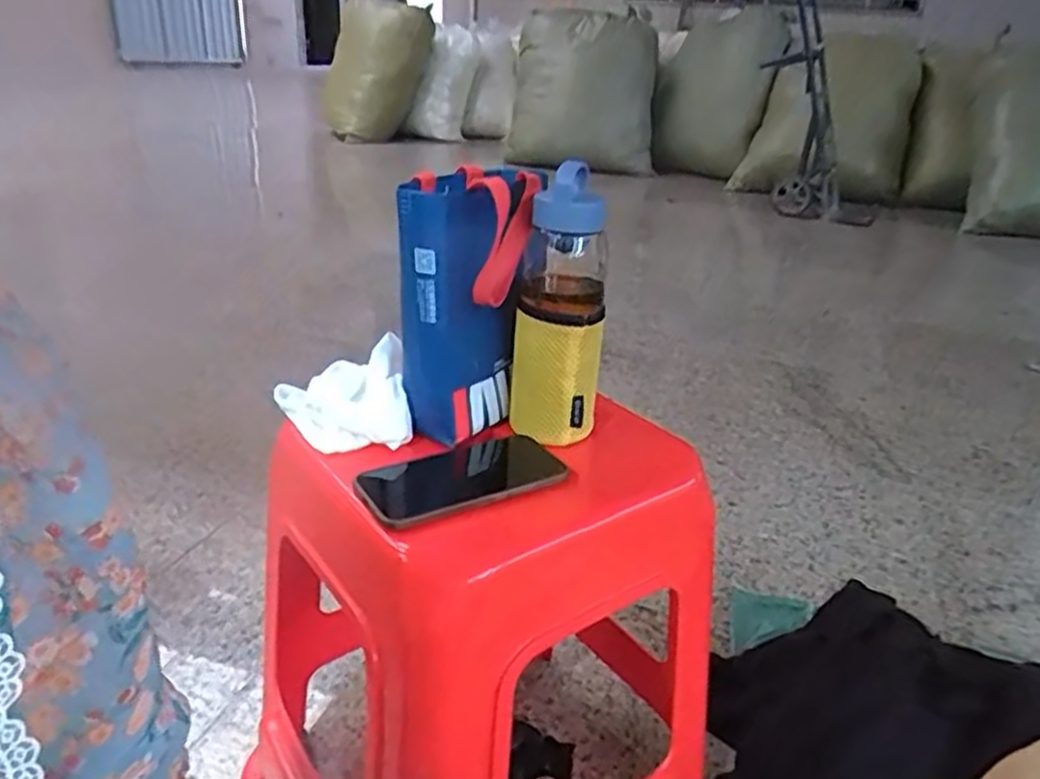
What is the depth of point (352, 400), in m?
0.62
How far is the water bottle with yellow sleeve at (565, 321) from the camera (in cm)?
63.2
